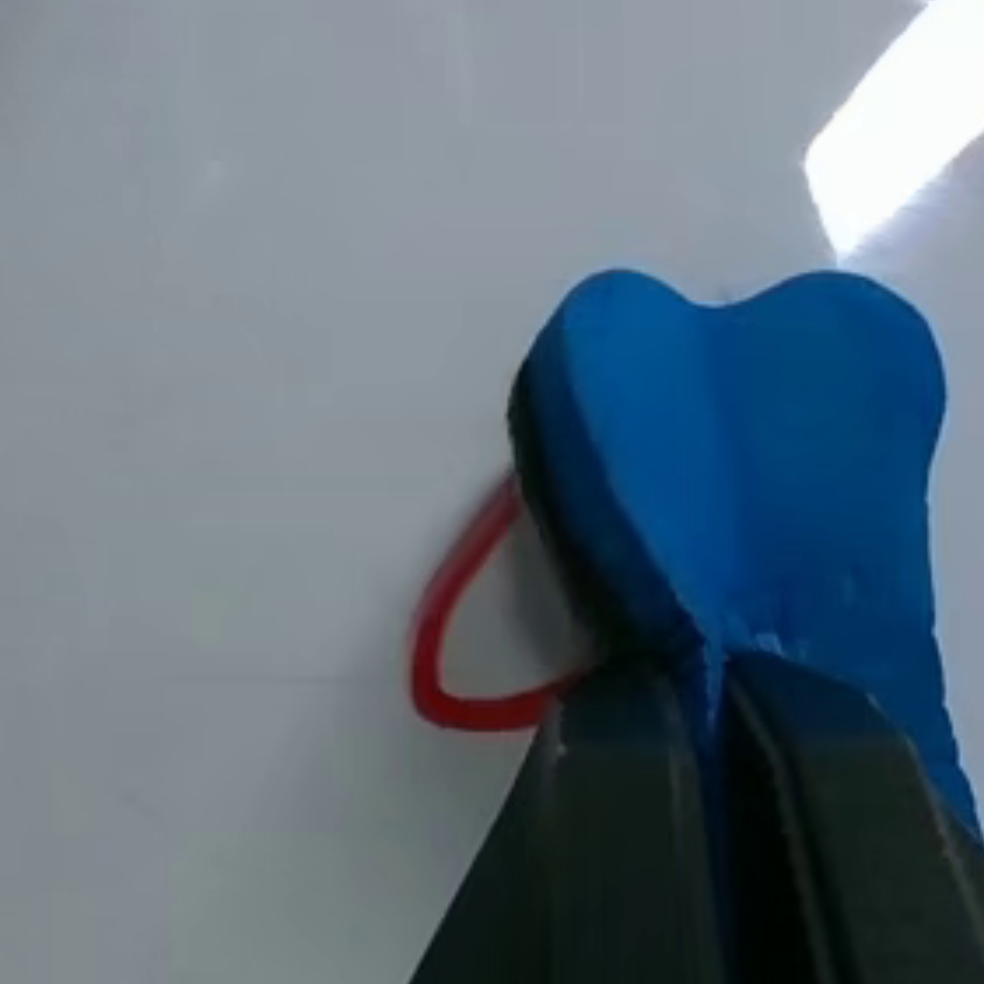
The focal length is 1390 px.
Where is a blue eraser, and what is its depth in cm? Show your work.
Pixel: (723, 463)
Edges: (569, 567), (926, 539)
Apparent span = √((926 - 569)² + (567 - 539)²) = 358 px
Physical span ≈ 2.8 cm
Distance from the camera = focal length × physical span / apparent span = 1390 × 2.8 / 358 = 10.9 cm
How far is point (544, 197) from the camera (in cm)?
13.2
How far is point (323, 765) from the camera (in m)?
0.11
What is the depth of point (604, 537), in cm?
10.1
